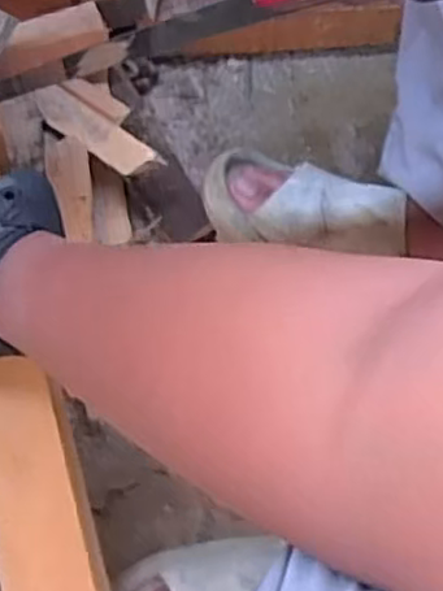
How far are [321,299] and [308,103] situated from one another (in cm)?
56.6

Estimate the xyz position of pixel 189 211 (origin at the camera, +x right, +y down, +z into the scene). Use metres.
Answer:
(-0.028, -0.072, 0.702)

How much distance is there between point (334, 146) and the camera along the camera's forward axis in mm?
773

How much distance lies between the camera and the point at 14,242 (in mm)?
424

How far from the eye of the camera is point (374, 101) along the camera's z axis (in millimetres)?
783

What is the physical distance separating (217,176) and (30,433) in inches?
9.69

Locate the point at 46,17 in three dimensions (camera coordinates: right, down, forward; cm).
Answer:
(-14.8, -23.4, 67.3)

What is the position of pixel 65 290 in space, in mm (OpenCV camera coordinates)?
(-65, -3, 349)

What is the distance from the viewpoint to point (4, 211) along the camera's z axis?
445 mm

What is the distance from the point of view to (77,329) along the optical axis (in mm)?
325

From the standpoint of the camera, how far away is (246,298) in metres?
0.270

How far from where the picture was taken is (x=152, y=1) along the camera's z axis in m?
0.698

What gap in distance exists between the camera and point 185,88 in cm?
77.6

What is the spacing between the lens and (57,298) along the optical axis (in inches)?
13.77
